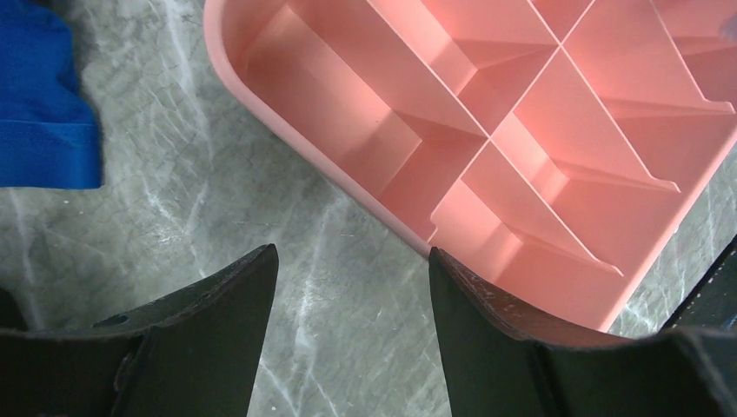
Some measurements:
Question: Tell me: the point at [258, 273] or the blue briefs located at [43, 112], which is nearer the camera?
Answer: The point at [258, 273].

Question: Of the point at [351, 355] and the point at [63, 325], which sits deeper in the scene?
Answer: The point at [351, 355].

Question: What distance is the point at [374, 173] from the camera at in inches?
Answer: 8.8 in.

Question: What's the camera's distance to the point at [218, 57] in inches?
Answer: 4.3 in.

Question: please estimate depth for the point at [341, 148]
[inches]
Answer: 8.5 in.

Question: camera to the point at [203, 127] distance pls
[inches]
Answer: 7.6 in.

